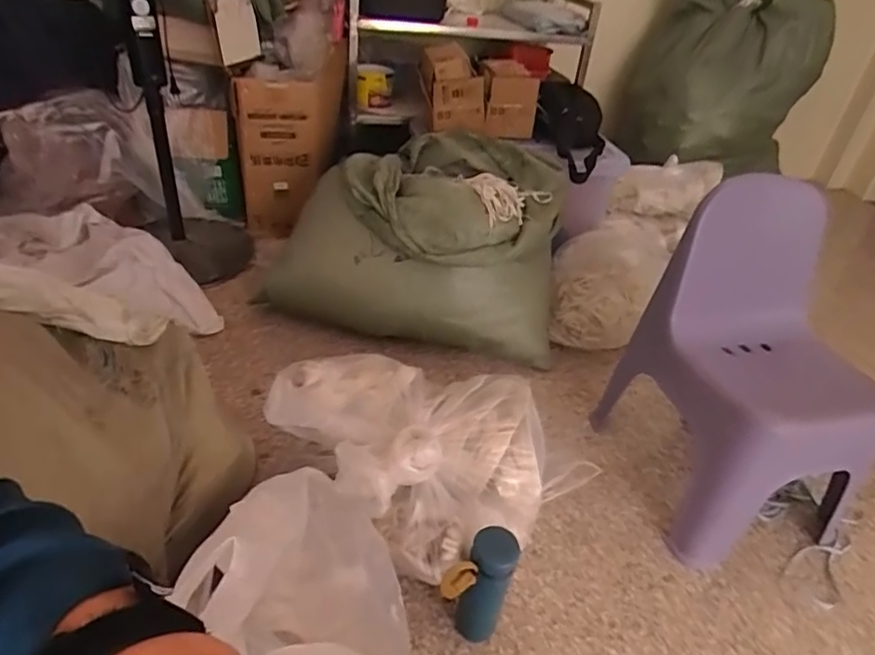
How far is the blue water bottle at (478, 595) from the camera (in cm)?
83.8
